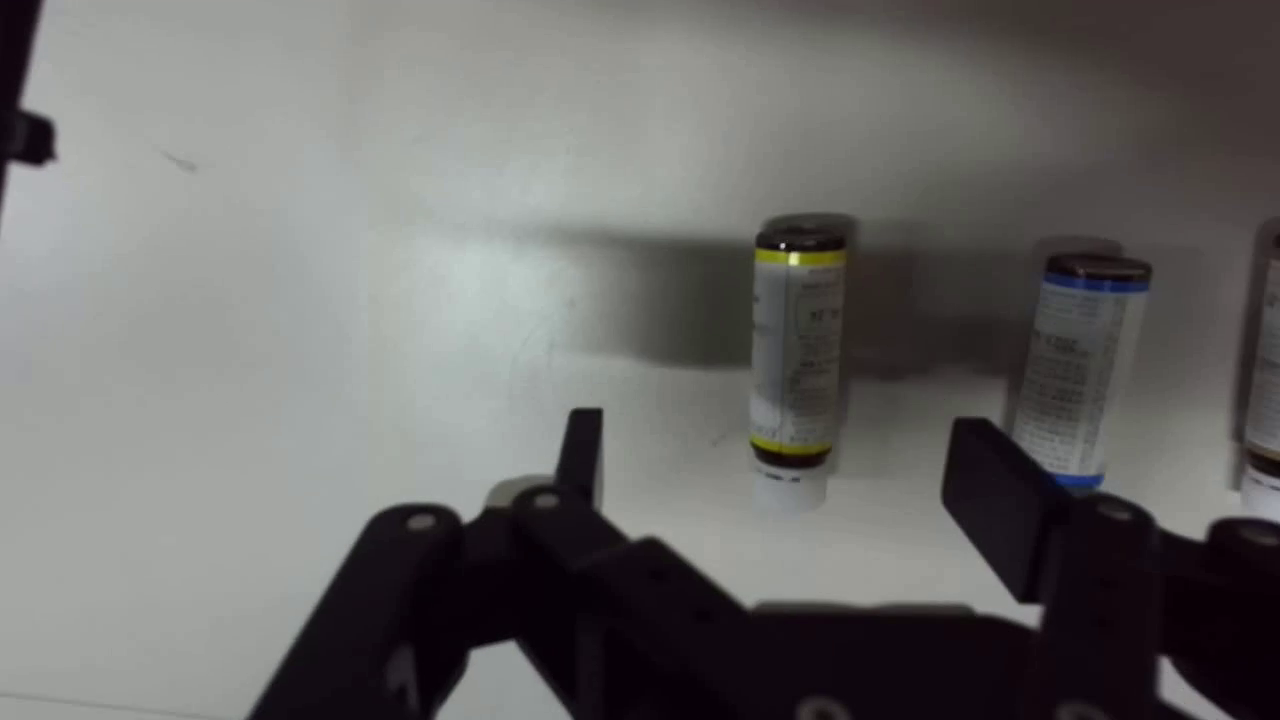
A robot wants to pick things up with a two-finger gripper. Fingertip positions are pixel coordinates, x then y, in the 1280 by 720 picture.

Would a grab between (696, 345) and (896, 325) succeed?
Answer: Yes

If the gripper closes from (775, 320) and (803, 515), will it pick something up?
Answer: No

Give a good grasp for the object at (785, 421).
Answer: [[714, 372], [870, 374]]

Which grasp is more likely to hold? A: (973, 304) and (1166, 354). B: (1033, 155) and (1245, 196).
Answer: A

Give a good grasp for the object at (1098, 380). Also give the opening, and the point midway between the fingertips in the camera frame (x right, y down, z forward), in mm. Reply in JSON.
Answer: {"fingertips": [[982, 359], [1148, 363]], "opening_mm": 44, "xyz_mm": [118, -1, 206]}

